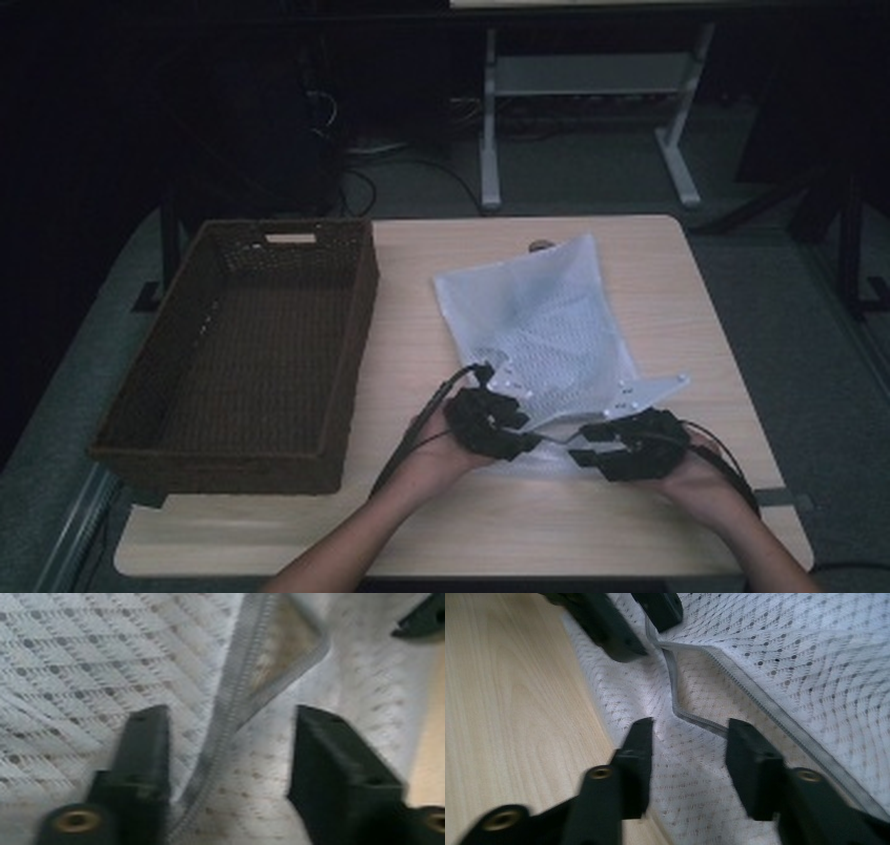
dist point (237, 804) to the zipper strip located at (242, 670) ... 40 mm.
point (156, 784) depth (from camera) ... 74 mm.
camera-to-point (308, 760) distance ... 100 mm.
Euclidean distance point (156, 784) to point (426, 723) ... 112 mm.
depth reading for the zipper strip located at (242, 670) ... 144 mm.
